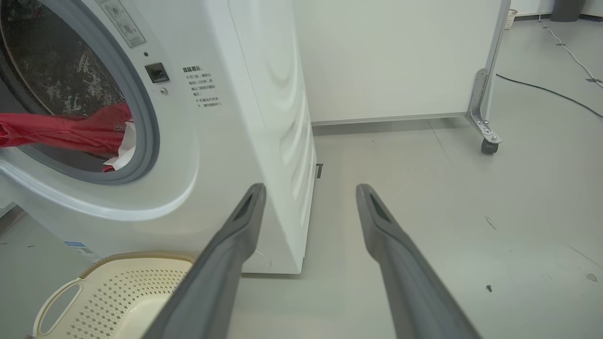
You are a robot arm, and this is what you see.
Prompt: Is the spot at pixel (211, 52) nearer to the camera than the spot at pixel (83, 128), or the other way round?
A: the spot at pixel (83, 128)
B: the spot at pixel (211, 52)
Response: B

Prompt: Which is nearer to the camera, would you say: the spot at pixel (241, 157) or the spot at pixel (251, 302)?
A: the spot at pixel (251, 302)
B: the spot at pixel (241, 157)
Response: B

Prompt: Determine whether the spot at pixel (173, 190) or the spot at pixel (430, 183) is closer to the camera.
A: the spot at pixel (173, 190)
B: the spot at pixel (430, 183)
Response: A

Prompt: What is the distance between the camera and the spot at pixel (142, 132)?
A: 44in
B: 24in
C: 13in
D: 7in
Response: C

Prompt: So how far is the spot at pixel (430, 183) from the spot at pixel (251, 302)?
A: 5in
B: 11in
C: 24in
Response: C

